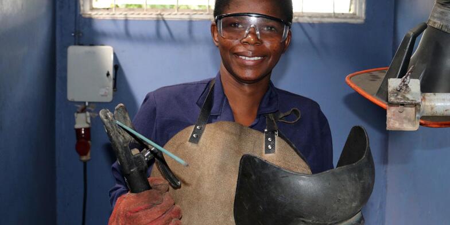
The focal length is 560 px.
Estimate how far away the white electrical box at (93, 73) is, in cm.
326.6
